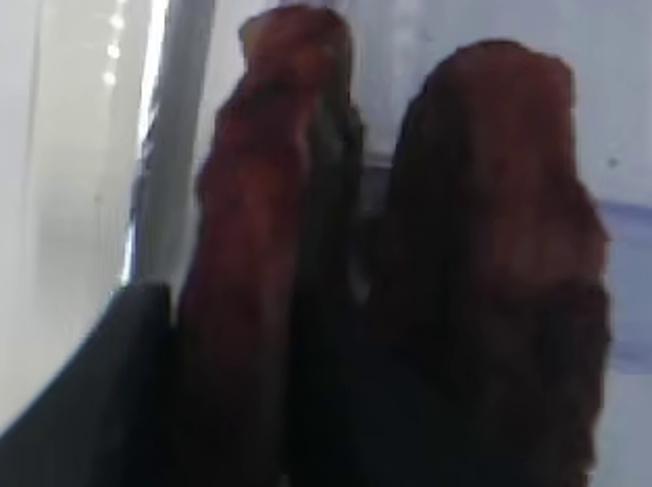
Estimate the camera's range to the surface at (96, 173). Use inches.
7.9 in
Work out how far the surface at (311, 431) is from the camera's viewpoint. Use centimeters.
10.1 cm
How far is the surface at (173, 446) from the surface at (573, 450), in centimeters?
4.6 cm
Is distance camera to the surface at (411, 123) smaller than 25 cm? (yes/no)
yes
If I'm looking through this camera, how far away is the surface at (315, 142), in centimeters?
12.8 cm
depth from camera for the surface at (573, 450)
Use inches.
4.8 in
